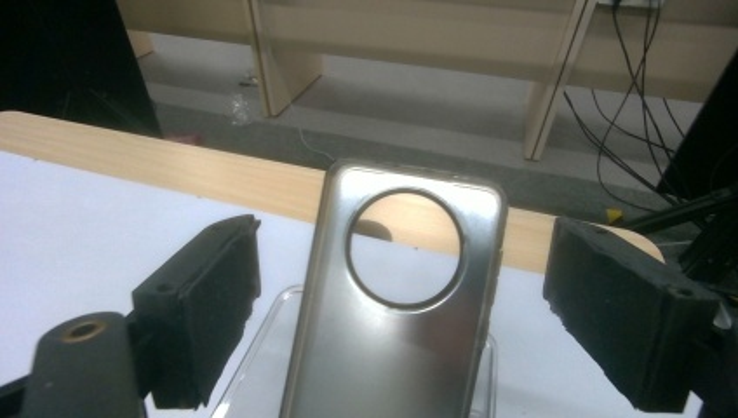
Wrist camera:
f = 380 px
Estimate depth: the surface at (521,229).
(A) 4.2 in
(B) 6.2 in
(C) 13.0 in
(D) 8.9 in
C
The surface at (272,300) — depth?
(A) 6.6 in
(B) 10.3 in
(C) 16.1 in
B
Which is at a greater distance from the camera, the surface at (618,345) or the surface at (216,134)?
(A) the surface at (216,134)
(B) the surface at (618,345)
A
In this picture, how far from the camera is the surface at (570,211)?
(A) 28.4 in
(B) 101.4 in
(C) 15.0 in
(D) 53.6 in
D
So how far away from us is the surface at (404,98) in this picture?
(A) 78.7 in
(B) 49.1 in
(C) 30.6 in
A
Checking: how far is the surface at (436,190) from my camera right now?
(A) 6.5 in
(B) 3.4 in
A
